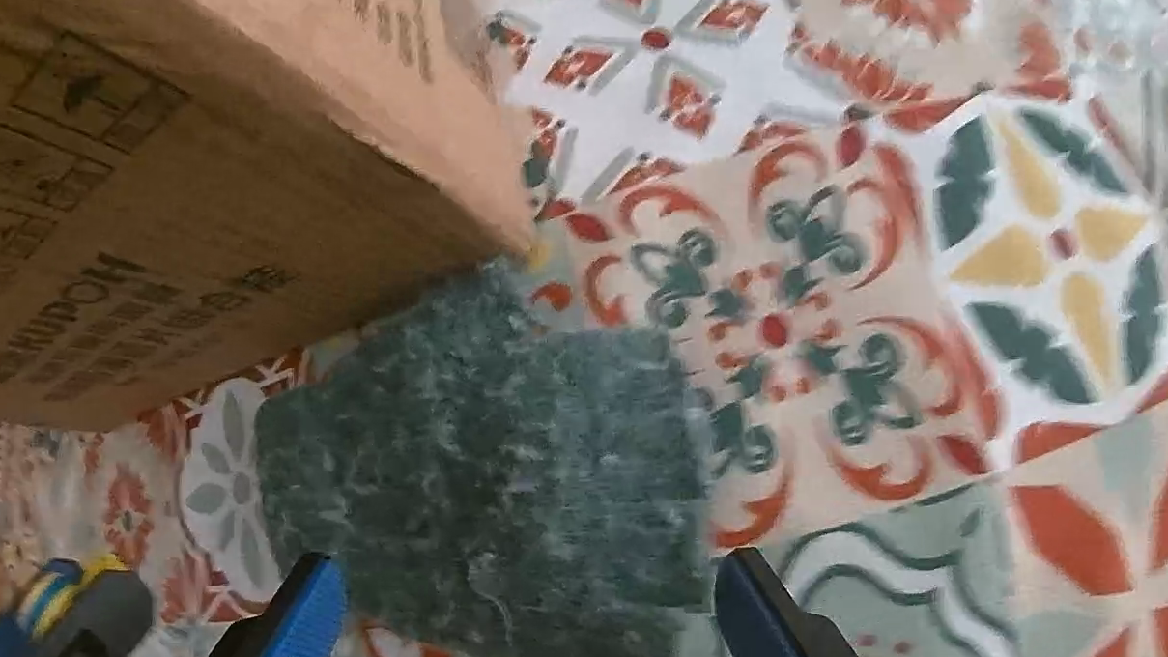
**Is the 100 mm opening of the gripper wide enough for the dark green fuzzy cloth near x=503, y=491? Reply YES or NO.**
YES

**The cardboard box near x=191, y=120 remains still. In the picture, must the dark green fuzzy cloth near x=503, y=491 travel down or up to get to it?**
up

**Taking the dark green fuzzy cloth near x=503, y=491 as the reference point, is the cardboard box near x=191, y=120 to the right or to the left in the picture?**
left

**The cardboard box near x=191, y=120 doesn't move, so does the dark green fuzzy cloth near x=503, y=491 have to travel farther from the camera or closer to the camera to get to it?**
closer

